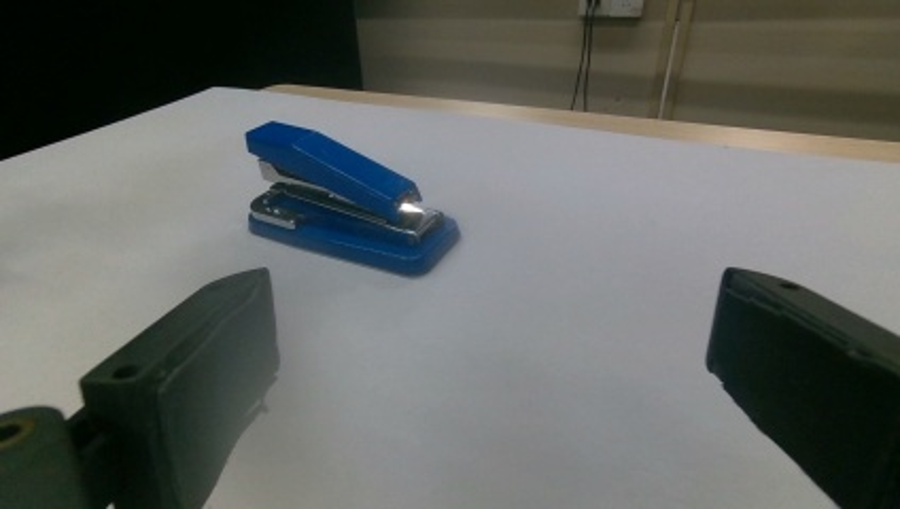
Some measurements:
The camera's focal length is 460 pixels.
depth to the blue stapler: 26.5 centimetres.
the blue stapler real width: 5.8 centimetres.
